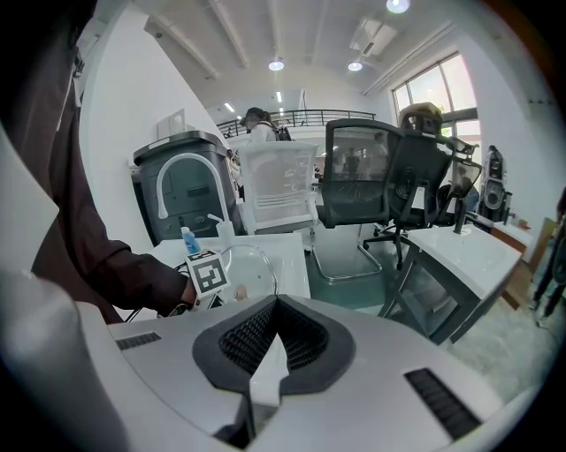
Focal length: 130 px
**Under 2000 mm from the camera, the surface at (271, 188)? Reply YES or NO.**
YES

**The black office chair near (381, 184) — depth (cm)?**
73.9 cm

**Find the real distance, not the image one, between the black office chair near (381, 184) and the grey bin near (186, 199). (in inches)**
48.0 in

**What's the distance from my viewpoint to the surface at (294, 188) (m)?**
0.852 m

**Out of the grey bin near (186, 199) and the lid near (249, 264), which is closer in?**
the lid

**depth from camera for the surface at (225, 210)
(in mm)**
423 mm

